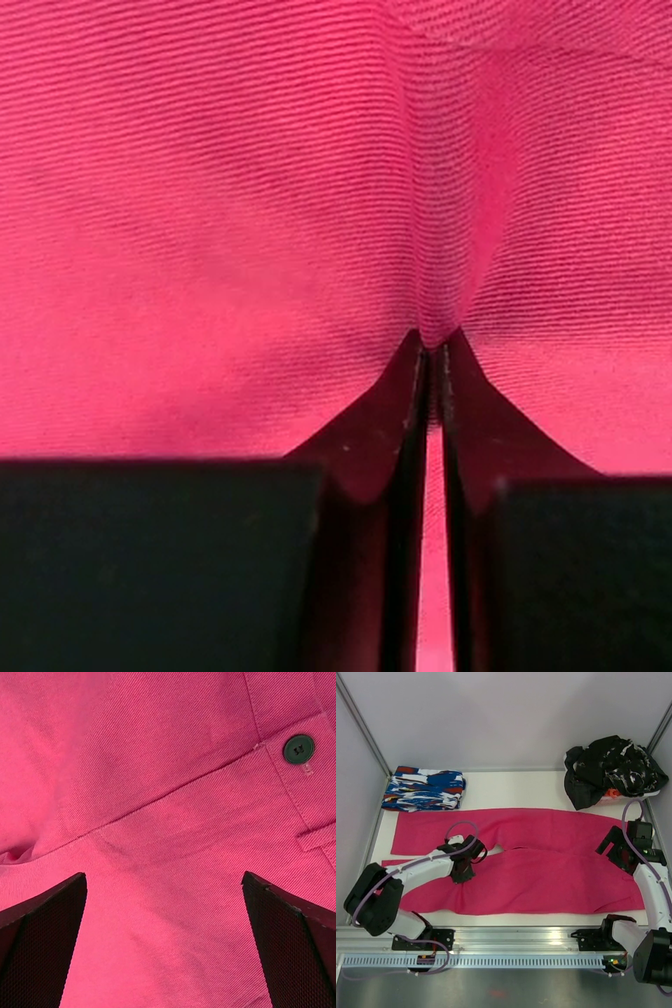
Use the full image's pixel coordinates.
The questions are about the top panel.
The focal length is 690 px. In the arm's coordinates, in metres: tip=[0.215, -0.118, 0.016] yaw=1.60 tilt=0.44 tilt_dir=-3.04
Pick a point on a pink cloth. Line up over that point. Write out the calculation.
Pink cloth: pixel (445, 182)
Spot straight below the gripper: (429, 331)
Offset right in the image ≈ 0.003 m
Offset up in the image ≈ 0.038 m
Image right, in the arm's axes = (cos(yaw), sin(yaw)) = (cos(1.60), sin(1.60)) = (-0.029, 1.000)
Image up, in the arm's axes = (-sin(yaw), cos(yaw)) = (-1.000, -0.029)
Move = offset right × image right + offset up × image up = 0.003 × (-0.029, 1.000) + 0.038 × (-1.000, -0.029) = (-0.038, 0.002) m
Goal = tip + move = (0.215, -0.118) + (-0.038, 0.002) = (0.177, -0.116) m
Length of the move = √((-0.038)² + 0.002²) = 0.038 m
Lined up already (within 0.02 m)? 0.038 ≥ 0.02, so no
